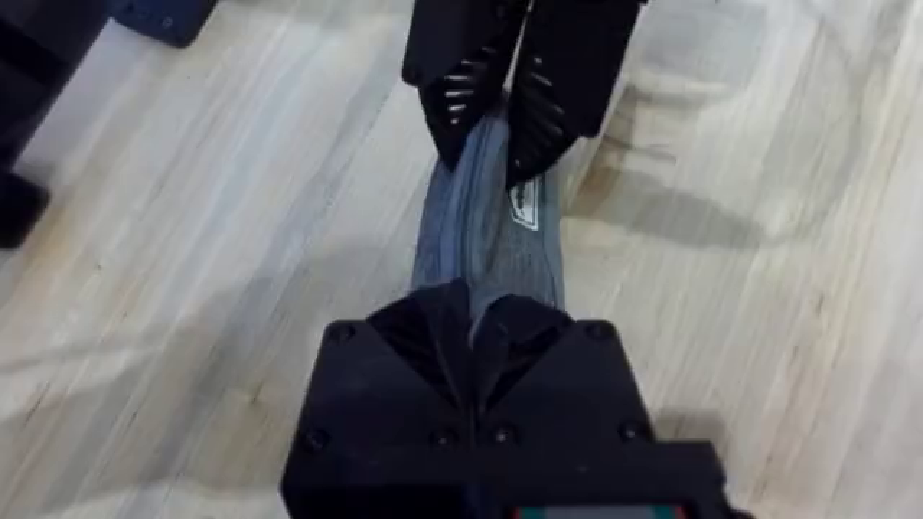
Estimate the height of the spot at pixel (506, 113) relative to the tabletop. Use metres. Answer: approx. 0.089 m
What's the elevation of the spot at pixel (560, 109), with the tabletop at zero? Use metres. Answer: approx. 0.114 m
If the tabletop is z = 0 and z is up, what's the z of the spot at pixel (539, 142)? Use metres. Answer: approx. 0.097 m
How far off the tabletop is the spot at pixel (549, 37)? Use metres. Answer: approx. 0.130 m
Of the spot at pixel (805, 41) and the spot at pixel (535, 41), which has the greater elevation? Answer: the spot at pixel (535, 41)
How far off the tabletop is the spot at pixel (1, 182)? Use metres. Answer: approx. 0.016 m
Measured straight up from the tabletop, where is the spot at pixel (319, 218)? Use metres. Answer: approx. 0.000 m
